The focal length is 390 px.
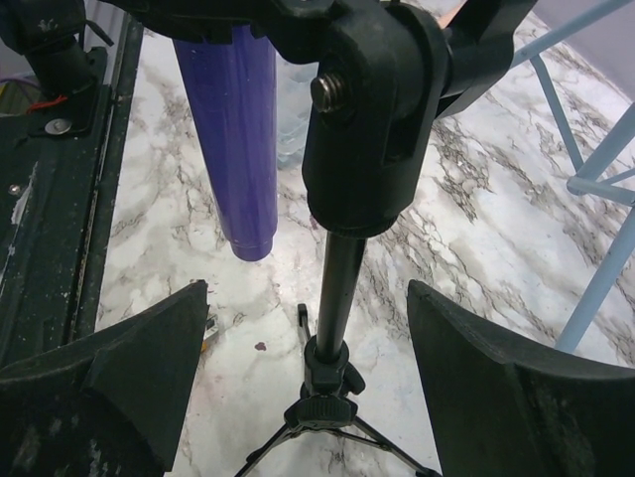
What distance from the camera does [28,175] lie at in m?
0.428

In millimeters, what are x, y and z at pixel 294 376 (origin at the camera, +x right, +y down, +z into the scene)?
(-22, 110, 317)

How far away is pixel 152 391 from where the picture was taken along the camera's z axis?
102mm

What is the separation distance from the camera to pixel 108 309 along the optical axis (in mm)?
343

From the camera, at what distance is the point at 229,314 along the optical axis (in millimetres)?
346

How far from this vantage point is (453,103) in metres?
0.072

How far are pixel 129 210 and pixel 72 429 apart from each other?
15.00 inches

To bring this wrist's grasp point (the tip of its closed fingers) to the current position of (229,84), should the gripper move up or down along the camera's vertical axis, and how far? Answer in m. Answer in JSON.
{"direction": "up", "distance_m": 0.072}

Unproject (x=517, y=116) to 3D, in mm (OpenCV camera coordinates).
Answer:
(273, -173, 535)

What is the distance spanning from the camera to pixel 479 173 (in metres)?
0.464

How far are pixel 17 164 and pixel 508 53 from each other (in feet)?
1.742

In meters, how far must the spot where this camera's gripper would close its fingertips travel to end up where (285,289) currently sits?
0.217

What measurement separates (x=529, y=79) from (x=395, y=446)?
22.34 inches

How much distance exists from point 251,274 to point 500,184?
307 millimetres

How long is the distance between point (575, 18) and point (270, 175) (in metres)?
0.333

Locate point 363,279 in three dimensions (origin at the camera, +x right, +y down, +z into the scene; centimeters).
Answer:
(4.1, 3.7, 37.3)

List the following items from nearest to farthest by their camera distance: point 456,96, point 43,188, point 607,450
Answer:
point 607,450
point 456,96
point 43,188

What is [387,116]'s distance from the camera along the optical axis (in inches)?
2.40

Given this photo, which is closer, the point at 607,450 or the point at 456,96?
the point at 607,450

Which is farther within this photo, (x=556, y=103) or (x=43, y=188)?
(x=43, y=188)

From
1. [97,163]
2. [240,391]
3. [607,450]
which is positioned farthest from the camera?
[97,163]

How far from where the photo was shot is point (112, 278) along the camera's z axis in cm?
36.1

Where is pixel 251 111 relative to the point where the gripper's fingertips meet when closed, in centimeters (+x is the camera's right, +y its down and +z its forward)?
(-2.0, -6.7, -0.6)

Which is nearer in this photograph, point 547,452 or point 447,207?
point 547,452

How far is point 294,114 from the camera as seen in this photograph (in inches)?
18.13

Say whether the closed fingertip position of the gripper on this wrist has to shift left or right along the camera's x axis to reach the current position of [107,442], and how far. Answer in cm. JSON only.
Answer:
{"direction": "left", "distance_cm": 3.9}

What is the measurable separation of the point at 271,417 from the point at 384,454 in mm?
89
